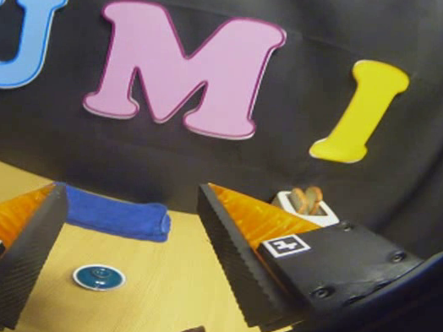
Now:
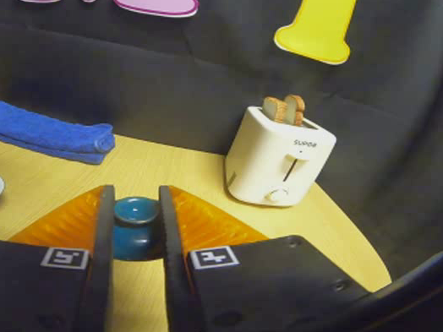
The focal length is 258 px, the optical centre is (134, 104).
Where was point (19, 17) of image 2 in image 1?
[87, 123]
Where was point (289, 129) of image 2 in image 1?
hidden
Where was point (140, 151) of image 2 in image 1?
[189, 228]
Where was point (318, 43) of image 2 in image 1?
[343, 150]
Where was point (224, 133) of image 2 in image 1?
hidden
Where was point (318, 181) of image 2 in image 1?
hidden
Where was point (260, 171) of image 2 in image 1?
hidden
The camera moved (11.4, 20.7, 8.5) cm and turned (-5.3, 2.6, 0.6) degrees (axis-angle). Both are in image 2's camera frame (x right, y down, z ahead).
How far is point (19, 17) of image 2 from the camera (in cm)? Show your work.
Same point in image 1: (87, 123)
Lens distortion: too large to triangulate
Depth by eye ≈ 48.5 cm
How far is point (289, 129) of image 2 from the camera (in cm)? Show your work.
Same point in image 1: hidden, so can't triangulate
Depth by eye ≈ 30.0 cm
